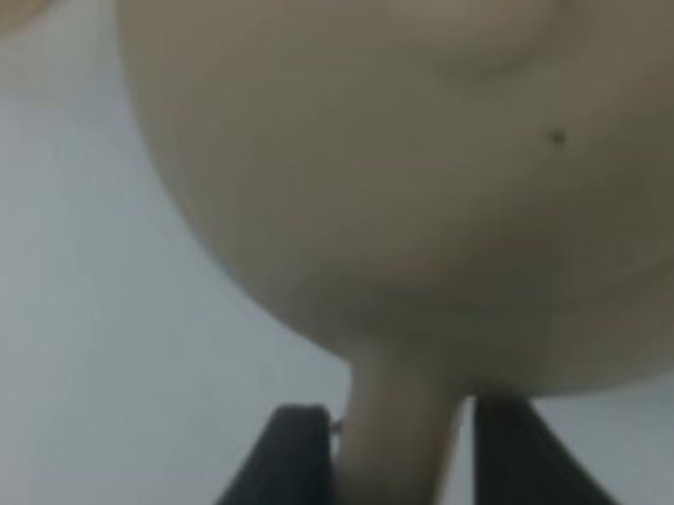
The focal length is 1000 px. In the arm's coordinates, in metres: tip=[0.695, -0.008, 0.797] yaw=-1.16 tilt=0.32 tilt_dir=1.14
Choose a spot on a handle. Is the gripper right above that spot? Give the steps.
Handle: at (395, 444)
Going straight down, the gripper lands at: (390, 450)
Error right in the image ≈ 0.001 m
Error up in the image ≈ 0.003 m
Image right, in the arm's axes = (cos(yaw), sin(yaw)) = (cos(-1.16), sin(-1.16)) = (0.399, -0.917)
Image up, in the arm's axes = (-sin(yaw), cos(yaw)) = (0.917, 0.399)
Move = error right × image right + error up × image up = 0.001 × (0.399, -0.917) + 0.003 × (0.917, 0.399) = (0.003, 0.000) m
New position = tip + move = (0.695, -0.008) + (0.003, 0.000) = (0.698, -0.008) m
Length of the move = √(0.003² + 0.000²) = 0.003 m
Lined up (within 0.02 m)? 0.003 < 0.02, so yes
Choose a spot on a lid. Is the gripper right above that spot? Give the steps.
Lid: at (473, 47)
Going straight down, the gripper lands at: (390, 450)
Error right in the image ≈ 0.009 m
Error up in the image ≈ 0.048 m
Image right, in the arm's axes = (cos(yaw), sin(yaw)) = (cos(-1.16), sin(-1.16)) = (0.399, -0.917)
Image up, in the arm's axes = (-sin(yaw), cos(yaw)) = (0.917, 0.399)
Move = error right × image right + error up × image up = 0.009 × (0.399, -0.917) + 0.048 × (0.917, 0.399) = (0.048, 0.011) m
New position = tip + move = (0.695, -0.008) + (0.048, 0.011) = (0.743, 0.003) m
Length of the move = √(0.048² + 0.011²) = 0.049 m
Lined up (within 0.02 m)? 0.049 ≥ 0.02, so no
